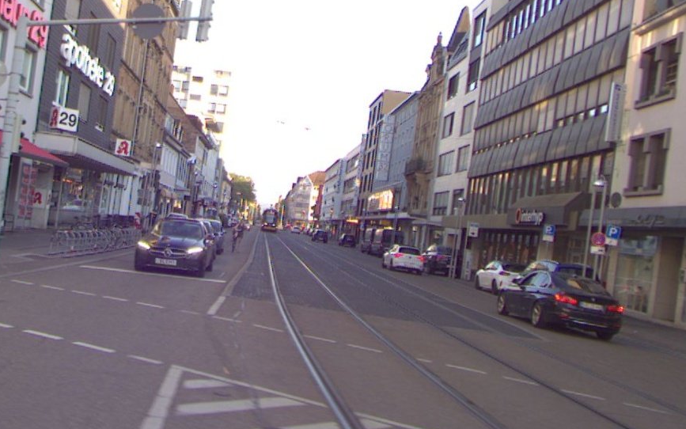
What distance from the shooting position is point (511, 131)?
50.3 m

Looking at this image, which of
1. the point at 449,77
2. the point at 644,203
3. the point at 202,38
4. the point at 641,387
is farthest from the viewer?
the point at 449,77

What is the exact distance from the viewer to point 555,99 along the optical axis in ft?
143

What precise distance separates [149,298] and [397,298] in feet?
30.9

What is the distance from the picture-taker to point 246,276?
778 inches

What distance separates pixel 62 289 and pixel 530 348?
26.0 feet

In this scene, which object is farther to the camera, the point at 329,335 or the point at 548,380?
the point at 329,335

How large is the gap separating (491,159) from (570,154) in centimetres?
1330

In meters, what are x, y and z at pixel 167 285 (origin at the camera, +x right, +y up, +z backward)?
(-3.57, -1.39, -15.48)

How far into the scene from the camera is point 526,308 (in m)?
21.5

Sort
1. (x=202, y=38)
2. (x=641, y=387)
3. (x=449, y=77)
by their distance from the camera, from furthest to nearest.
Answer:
1. (x=449, y=77)
2. (x=202, y=38)
3. (x=641, y=387)

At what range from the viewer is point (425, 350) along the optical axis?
11.6 metres

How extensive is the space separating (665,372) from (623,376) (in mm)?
2002

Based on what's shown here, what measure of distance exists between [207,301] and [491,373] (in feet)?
17.0

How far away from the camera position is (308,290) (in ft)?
61.8

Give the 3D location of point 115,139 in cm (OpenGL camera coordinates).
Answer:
(-1202, 379, -3975)

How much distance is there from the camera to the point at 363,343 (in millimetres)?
11178

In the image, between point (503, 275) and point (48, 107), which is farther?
point (503, 275)

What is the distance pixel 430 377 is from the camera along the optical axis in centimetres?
922

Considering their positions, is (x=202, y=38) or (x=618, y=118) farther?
(x=618, y=118)

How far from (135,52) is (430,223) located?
32.4 metres

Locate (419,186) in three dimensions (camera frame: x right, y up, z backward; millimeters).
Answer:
(6933, 2610, -76881)

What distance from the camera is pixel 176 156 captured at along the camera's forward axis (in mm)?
73108
